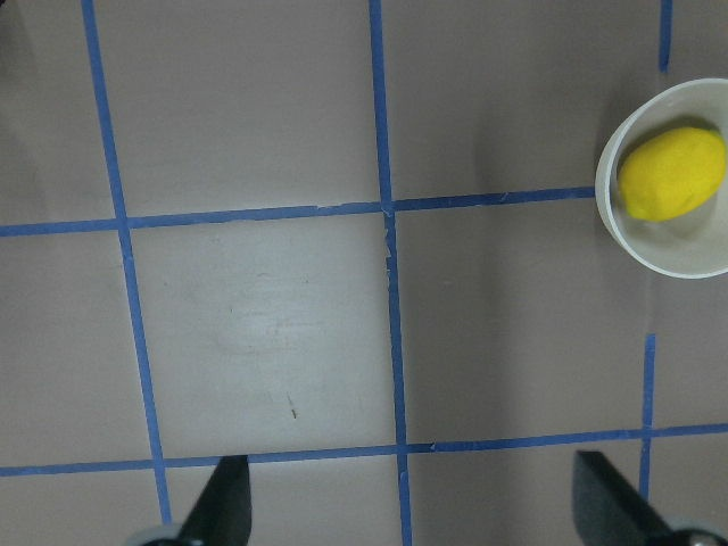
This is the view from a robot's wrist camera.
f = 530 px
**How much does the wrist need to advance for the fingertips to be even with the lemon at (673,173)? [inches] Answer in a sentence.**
Only counting the approach direction, the lemon at (673,173) is forward of the fingertip plane by 10.5 inches.

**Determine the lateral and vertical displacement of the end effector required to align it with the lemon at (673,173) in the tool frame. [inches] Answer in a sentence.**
The sideways and vertical offset from the gripper's axis to the lemon at (673,173) is 8.9 inches right and 4.2 inches up.

